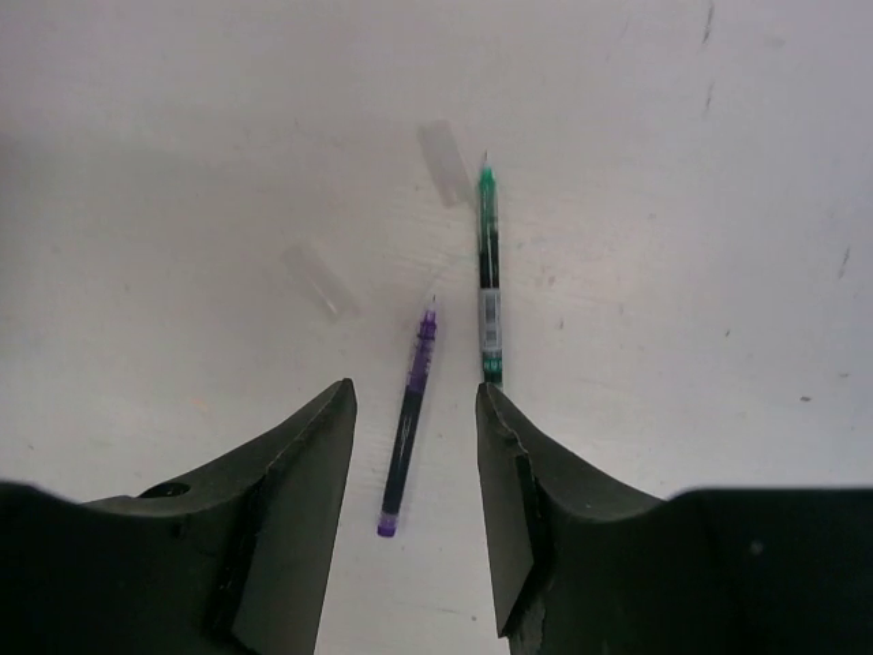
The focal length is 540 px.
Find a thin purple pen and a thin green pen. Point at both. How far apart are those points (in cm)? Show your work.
Thin purple pen: pixel (416, 381), depth: about 26.6 cm
Thin green pen: pixel (489, 242), depth: about 25.7 cm
Offset in the image plane: about 7.6 cm
Depth offset = 26.6 - 25.7 = 0.9 cm
Distance = sqrt(offset in the image plane^2 + depth offset^2) = sqrt(7.6^2 + 0.9^2) = 7.7 cm
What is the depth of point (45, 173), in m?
0.27
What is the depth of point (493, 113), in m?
0.26
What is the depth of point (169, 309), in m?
0.27
